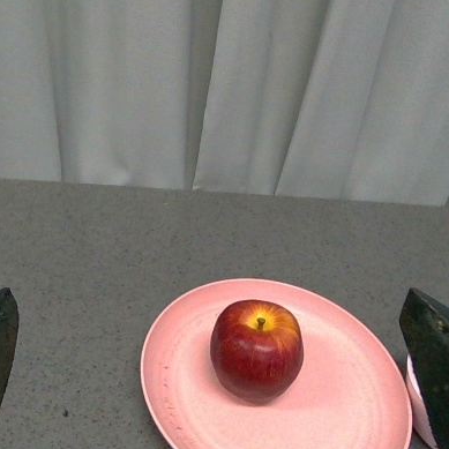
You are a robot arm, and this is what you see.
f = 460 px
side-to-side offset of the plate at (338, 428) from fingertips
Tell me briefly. Looks like 0.136 m right.
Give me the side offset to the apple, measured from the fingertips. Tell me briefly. About 0.064 m right, I think.
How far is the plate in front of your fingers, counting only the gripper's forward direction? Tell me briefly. Around 0.162 m to go.
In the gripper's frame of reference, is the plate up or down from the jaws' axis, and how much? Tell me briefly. About 0.272 m down.
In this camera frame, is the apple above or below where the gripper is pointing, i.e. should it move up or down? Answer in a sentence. Camera frame says down.
